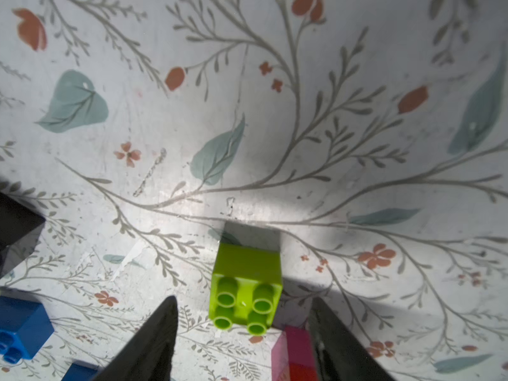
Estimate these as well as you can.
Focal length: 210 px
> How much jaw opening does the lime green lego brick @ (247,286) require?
Something like 32 millimetres.
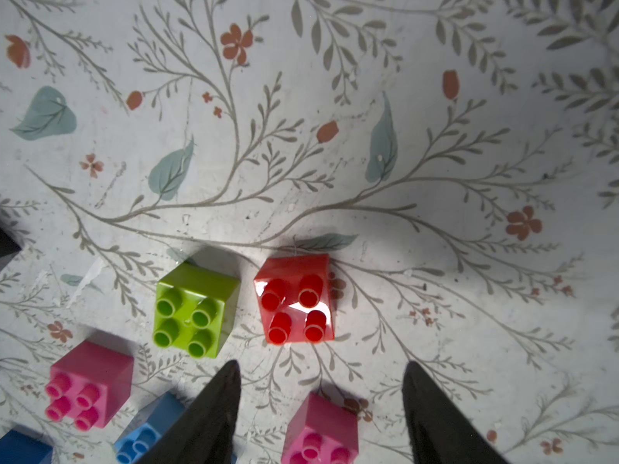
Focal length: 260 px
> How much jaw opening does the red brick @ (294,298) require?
Something like 30 millimetres.
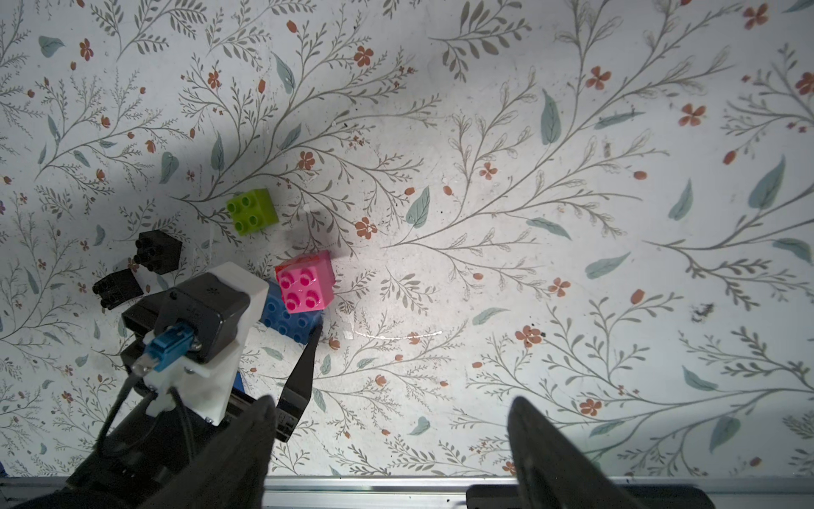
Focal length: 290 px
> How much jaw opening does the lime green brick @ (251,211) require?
Something like 37 millimetres.
